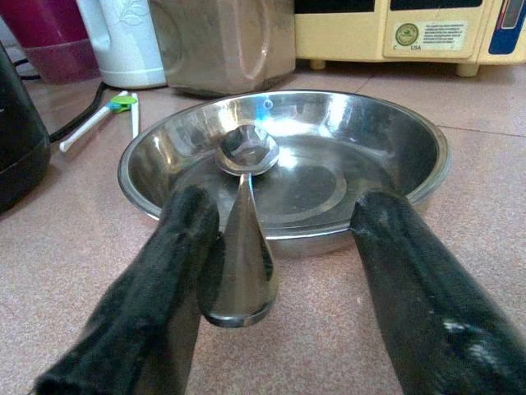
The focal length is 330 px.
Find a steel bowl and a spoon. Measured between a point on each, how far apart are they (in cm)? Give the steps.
Steel bowl: pixel (346, 143), depth: about 22.0 cm
Spoon: pixel (243, 147), depth: about 21.5 cm
Offset across the image: about 6.8 cm
Depth offset = 22.0 - 21.5 = 0.5 cm
Straight-line distance = sqrt(offset across the image^2 + depth offset^2) = sqrt(6.8^2 + 0.5^2) = 6.8 cm
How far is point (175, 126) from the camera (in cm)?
21.3
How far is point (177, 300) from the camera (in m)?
0.06
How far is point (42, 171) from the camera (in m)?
0.22
